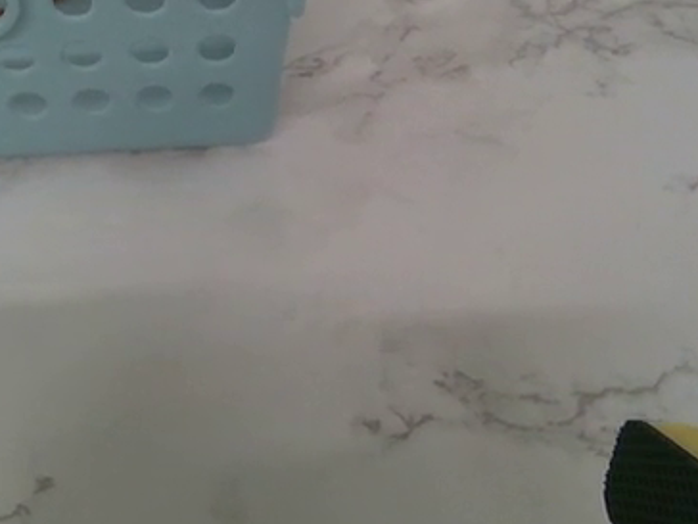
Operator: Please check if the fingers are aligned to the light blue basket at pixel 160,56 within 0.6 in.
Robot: no
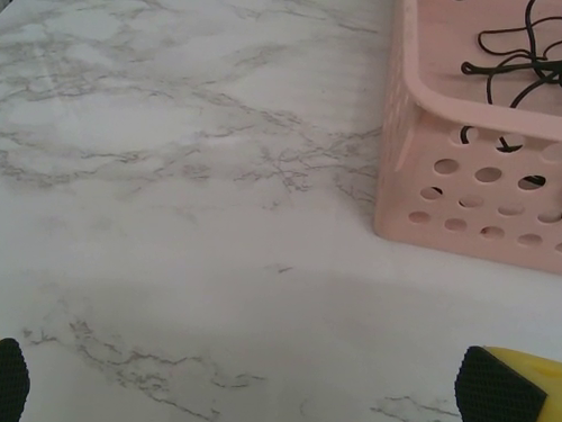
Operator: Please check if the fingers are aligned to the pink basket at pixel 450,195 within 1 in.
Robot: no
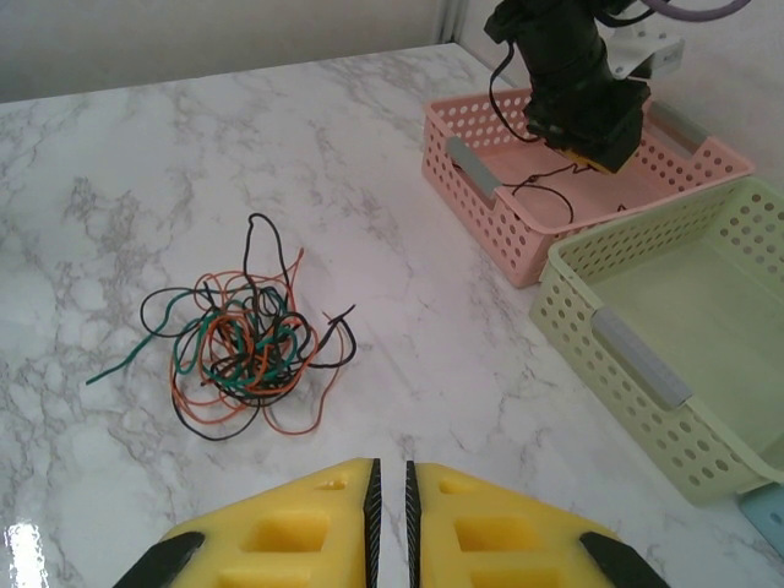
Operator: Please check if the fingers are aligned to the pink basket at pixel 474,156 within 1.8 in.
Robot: no
